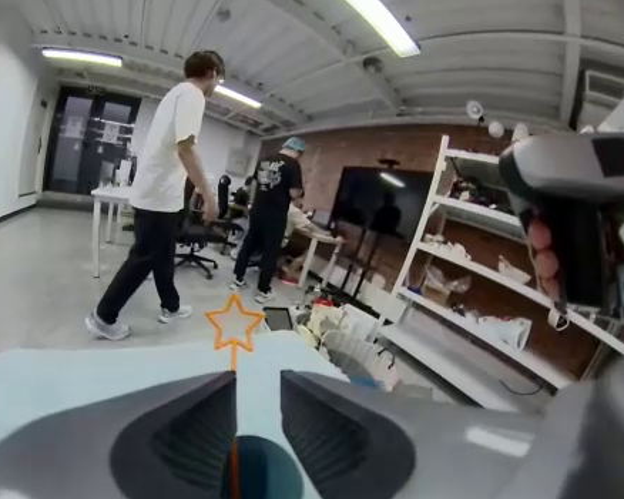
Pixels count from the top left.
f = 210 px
[request] Depth of point (x=130, y=331) from the viewer? Round it.
[reply] Somewhere near 1.0m.
[request] Does point (x=260, y=295) sit beyond the 4m mark from the camera? Write 1 for yes and 0 for no.
[reply] 0
[request] How far from the camera would you say point (x=364, y=318) is? Round it.
[reply] Point (x=364, y=318) sits about 2.1m away.
[request] How far into the scene is point (x=128, y=374), counting from the camera? Round it.
[reply] I'd say 0.2m.
[request] Checking: how far is point (x=396, y=131) from my camera right now? Round it.
[reply] 2.8m.
[request] Depth reading at point (x=425, y=348)? Round it.
[reply] Roughly 1.8m.
[request] depth from camera for point (x=331, y=183)
Round it.
[reply] Point (x=331, y=183) sits about 3.5m away.
